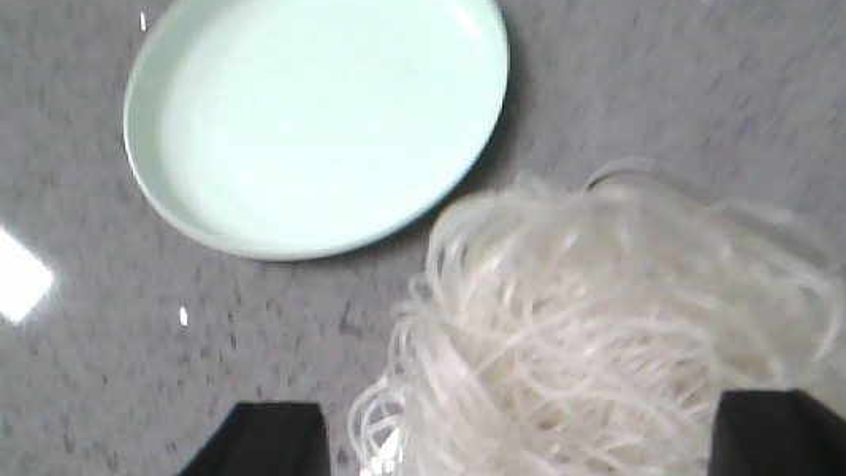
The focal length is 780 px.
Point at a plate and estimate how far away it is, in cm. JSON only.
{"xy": [314, 92], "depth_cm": 38.3}
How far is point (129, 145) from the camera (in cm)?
36.4
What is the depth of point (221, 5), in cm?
40.1
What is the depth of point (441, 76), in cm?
37.6
